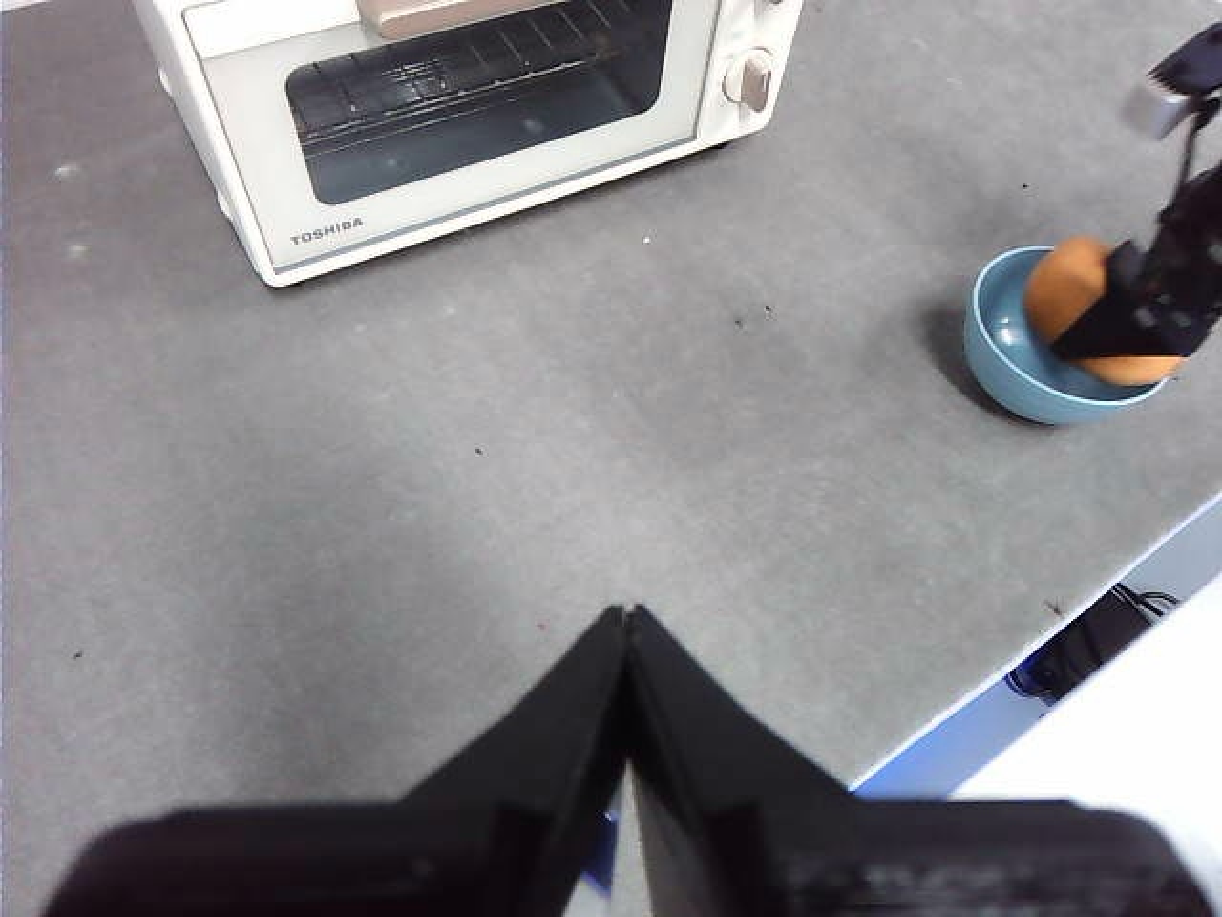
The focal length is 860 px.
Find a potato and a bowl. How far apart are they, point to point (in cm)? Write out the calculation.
Potato: pixel (1074, 291), depth ~ 49.3 cm
Bowl: pixel (1012, 352), depth ~ 54.0 cm
Gap across the image ~ 3.2 cm
Depth gap = 54.0 - 49.3 = 4.7 cm
Distance = sqrt(gap across the image**2 + depth gap**2) = sqrt(3.2**2 + 4.7**2) = 5.7 cm
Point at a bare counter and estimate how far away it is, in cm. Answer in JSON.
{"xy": [480, 440], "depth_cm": 49.7}
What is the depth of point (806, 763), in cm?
8.6
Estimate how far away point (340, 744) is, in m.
0.407
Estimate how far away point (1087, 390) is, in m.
0.518
